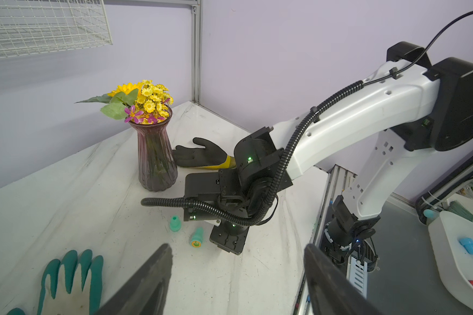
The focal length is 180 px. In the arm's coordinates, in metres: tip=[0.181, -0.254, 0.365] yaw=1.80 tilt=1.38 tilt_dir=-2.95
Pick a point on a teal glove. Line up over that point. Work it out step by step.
Teal glove: at (72, 277)
Where the gripper would land: below the image
Error right in the image: about -0.258 m
Error up in the image: about 0.087 m
Image right, in the arm's axes = (cos(yaw), sin(yaw)) = (cos(1.80), sin(1.80)) = (-0.227, 0.974)
Image up, in the arm's axes = (-sin(yaw), cos(yaw)) = (-0.974, -0.227)
Move = error right * image right + error up * image up = -0.258 * (-0.227, 0.974) + 0.087 * (-0.974, -0.227) = (-0.026, -0.271) m
Target = tip + move = (0.181, -0.254) + (-0.026, -0.271) = (0.155, -0.525) m
Distance to move = sqrt((-0.026)^2 + (-0.271)^2) = 0.272 m
Already lined up (within 0.02 m)? 0.272 >= 0.02, so no
